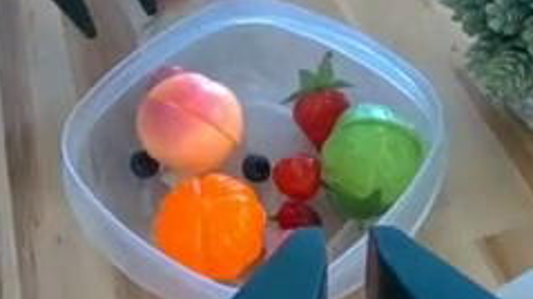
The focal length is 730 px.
1. Tap the green fruit @ [373, 155] on its right side, camera view. Does the green fruit @ [373, 155] end up closer or farther, relative to the peach-coloured fruit @ [190, 119]?
closer
2. Which image half, right or left, should the arm drop a lid in so it shares a side with the green fruit @ [373, 155]?
right
